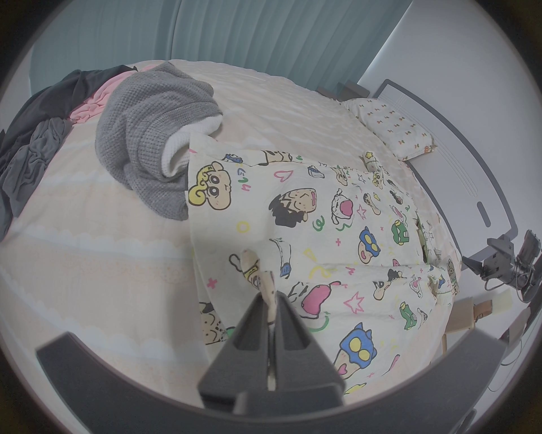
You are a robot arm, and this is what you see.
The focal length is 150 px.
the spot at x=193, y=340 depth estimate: 3.1 in.
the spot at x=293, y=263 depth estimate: 4.8 in.
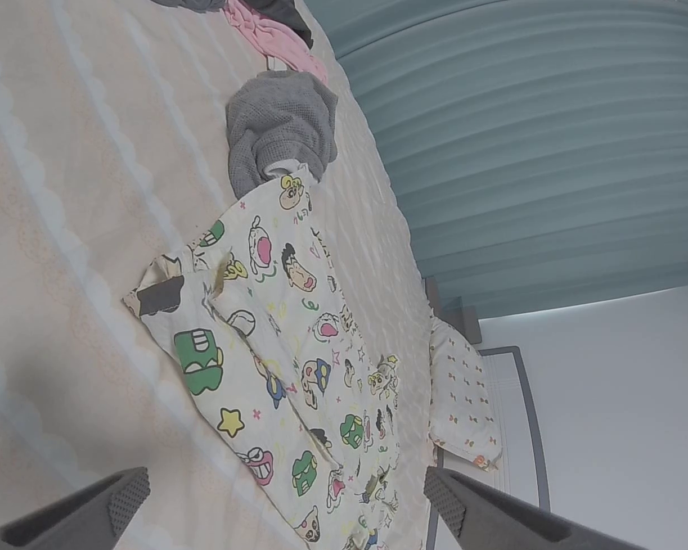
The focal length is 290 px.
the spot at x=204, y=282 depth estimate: 7.8 in.
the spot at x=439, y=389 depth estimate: 42.6 in.
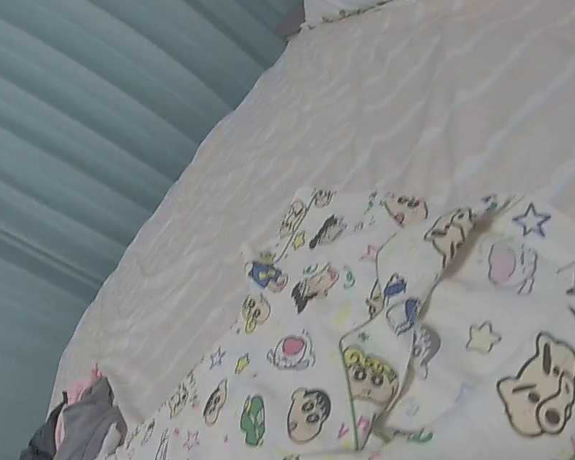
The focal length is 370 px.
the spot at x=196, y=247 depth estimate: 29.0 in.
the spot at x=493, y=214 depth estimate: 10.2 in.
